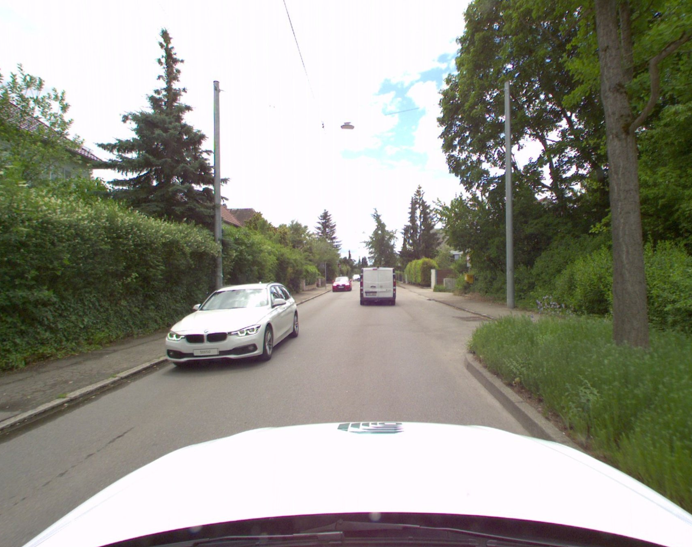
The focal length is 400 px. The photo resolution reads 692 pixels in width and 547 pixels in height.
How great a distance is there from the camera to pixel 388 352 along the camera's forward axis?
7.70m

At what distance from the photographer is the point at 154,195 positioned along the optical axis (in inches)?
596

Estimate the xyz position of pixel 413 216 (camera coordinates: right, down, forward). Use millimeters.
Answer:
(11219, -9125, 63890)

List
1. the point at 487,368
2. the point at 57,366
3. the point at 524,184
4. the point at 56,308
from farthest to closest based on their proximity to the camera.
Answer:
the point at 524,184, the point at 56,308, the point at 57,366, the point at 487,368

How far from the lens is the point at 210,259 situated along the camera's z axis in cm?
1514

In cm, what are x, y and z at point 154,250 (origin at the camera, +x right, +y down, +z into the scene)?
(-526, -62, 1122)

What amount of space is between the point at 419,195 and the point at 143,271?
57.2 metres

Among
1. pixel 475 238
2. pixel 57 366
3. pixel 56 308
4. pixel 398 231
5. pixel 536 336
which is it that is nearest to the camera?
pixel 536 336

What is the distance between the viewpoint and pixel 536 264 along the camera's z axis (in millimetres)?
15800

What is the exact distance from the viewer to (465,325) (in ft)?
38.2

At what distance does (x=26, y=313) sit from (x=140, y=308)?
359 cm

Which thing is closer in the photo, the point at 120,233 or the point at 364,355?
the point at 364,355

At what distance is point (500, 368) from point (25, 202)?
760 centimetres

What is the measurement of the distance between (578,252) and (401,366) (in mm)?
11424

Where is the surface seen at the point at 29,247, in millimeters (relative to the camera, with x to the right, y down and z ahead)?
(-5581, -460, 7318)

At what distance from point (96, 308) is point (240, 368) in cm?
458

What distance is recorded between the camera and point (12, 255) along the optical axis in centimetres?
701

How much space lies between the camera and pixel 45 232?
300 inches

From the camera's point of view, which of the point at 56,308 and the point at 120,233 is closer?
the point at 56,308

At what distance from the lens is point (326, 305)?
21.9m

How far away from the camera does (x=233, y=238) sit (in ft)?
62.7

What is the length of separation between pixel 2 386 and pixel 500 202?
21.7 m

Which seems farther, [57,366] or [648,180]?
[648,180]
